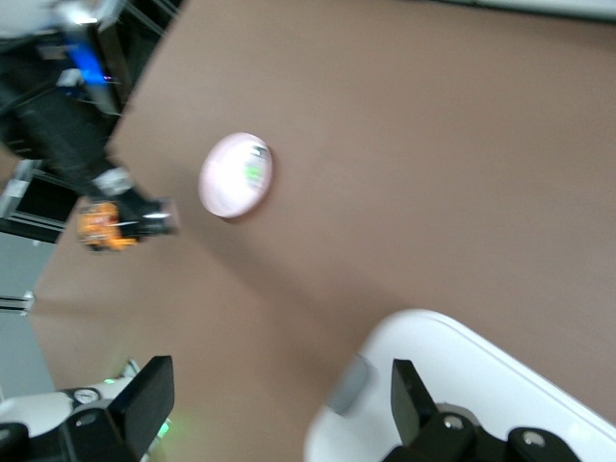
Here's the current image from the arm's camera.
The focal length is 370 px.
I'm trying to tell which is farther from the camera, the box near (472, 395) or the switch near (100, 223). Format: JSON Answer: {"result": "switch"}
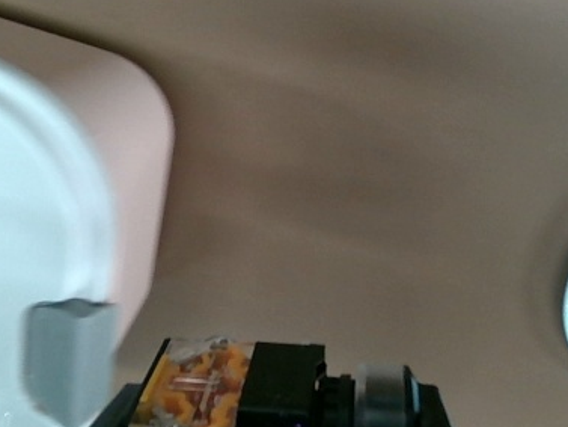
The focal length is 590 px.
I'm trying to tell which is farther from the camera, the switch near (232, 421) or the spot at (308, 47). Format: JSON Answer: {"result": "spot at (308, 47)"}
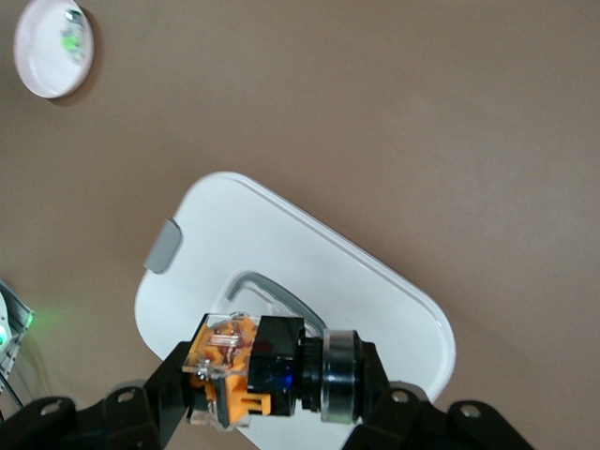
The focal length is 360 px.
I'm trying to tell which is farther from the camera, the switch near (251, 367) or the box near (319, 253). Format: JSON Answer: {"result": "box"}
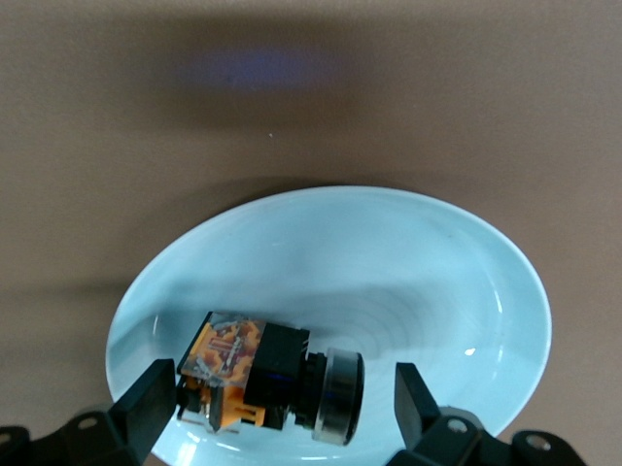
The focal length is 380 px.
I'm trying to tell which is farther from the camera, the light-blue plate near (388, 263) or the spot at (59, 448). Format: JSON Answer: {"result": "light-blue plate near (388, 263)"}
